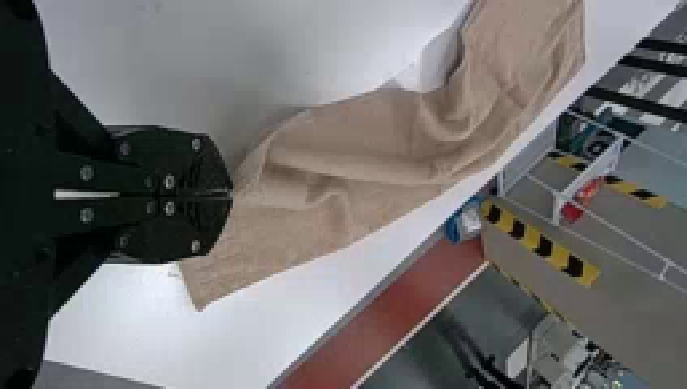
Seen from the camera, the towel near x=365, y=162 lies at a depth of 44.0 centimetres.
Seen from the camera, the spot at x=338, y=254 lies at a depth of 53.2 centimetres.
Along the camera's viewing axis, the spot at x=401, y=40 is 40.0 centimetres out.
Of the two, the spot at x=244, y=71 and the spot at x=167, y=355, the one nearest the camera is the spot at x=244, y=71.
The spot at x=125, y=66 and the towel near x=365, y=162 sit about 26.5 centimetres from each other.
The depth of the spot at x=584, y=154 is 246.6 centimetres.
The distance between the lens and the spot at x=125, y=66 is 26.9 centimetres.
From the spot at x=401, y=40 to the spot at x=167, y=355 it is 47.9 centimetres.
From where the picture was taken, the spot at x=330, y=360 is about 242.4 centimetres away.
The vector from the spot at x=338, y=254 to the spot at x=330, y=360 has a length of 217.5 centimetres.
